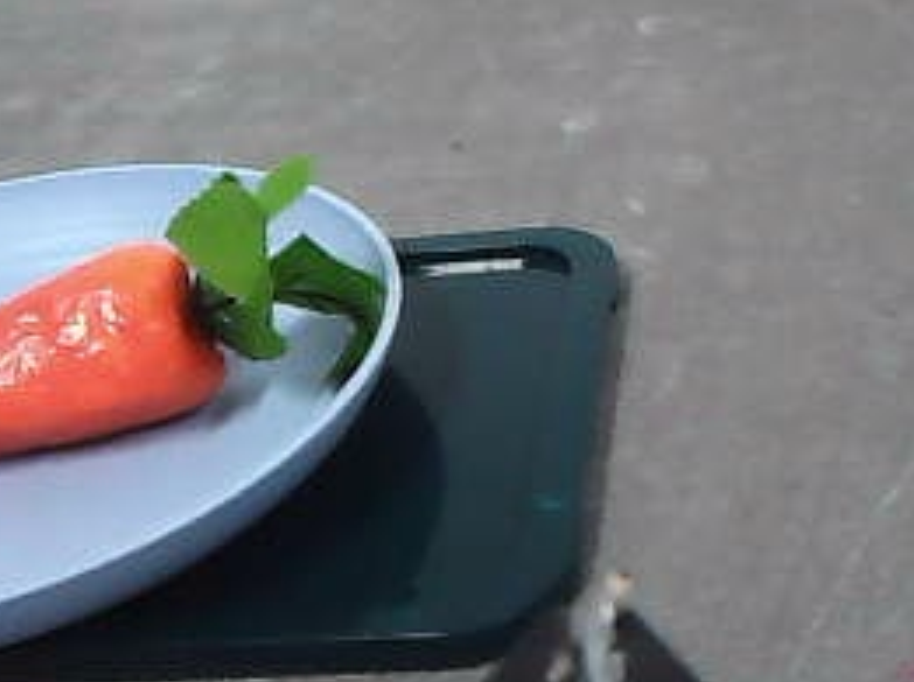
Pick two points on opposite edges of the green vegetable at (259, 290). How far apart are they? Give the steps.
Physical size ≈ 3.2 cm
Edges: (203, 323), (328, 251)
Size in the image = sqrt((328 - 203)^2 + (323 - 251)^2) = 144 px
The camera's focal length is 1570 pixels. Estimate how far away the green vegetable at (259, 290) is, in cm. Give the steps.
Depth = focal length * physical size / size in the image = 1570 * 3.2 / 144 = 34.9 cm
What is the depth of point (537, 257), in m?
0.421
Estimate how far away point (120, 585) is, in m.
0.302
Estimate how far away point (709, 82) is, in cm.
51.7
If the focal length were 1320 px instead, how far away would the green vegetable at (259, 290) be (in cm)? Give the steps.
Depth = focal length * physical size / size in the image = 1320 * 3.2 / 144 = 29.3 cm
